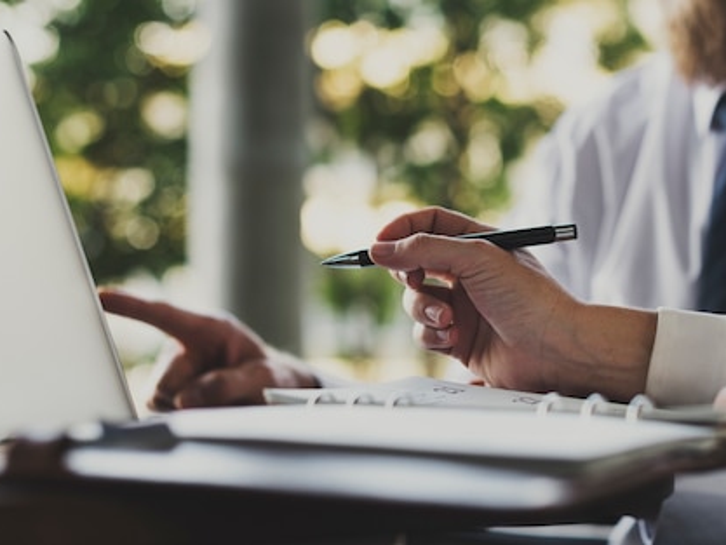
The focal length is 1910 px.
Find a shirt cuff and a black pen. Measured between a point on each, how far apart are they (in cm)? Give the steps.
Shirt cuff: at (695, 356), depth: about 114.0 cm
Black pen: at (488, 235), depth: about 120.6 cm
Gap in the image plane: about 14.3 cm
Depth gap = 120.6 - 114.0 = 6.6 cm
Total distance = sqrt(gap in the image plane^2 + depth gap^2) = sqrt(14.3^2 + 6.6^2) = 15.7 cm
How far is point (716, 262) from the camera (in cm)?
163.9
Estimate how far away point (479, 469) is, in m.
0.81
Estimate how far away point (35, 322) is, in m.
1.05
